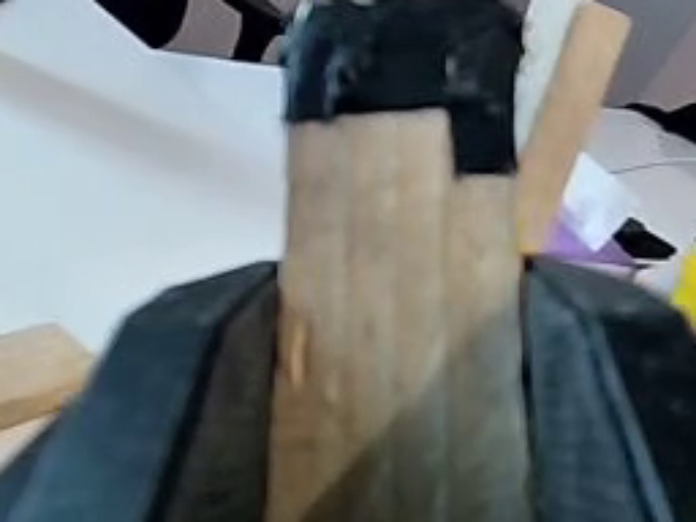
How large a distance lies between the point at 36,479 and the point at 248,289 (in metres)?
0.03

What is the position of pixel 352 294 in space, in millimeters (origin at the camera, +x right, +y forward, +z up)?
(1, 89, -4)

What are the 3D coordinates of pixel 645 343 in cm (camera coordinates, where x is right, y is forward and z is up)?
(2.6, 7.2, -0.7)

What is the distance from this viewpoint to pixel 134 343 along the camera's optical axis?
0.246 feet

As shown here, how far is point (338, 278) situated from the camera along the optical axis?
0.09 m

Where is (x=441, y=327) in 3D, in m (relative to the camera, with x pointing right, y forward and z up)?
(0.010, 0.087, -0.007)

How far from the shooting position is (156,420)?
0.07 metres

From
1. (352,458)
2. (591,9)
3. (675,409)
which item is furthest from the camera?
(591,9)

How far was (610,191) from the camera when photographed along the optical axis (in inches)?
22.32

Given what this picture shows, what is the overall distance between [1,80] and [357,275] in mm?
592

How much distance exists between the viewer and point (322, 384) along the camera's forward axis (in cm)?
9.0

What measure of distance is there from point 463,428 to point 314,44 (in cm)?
5.1

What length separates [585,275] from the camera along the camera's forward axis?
0.09 metres

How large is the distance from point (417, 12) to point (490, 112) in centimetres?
1.6

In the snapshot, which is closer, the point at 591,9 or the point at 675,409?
the point at 675,409

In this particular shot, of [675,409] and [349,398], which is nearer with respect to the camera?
[675,409]

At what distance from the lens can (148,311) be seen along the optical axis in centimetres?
8.2

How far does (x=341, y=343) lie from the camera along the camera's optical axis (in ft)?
0.29

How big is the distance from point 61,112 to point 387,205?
55.9 centimetres

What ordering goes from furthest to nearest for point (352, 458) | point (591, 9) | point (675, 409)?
point (591, 9) → point (352, 458) → point (675, 409)

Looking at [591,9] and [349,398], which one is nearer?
[349,398]

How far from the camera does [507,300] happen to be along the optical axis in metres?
0.09
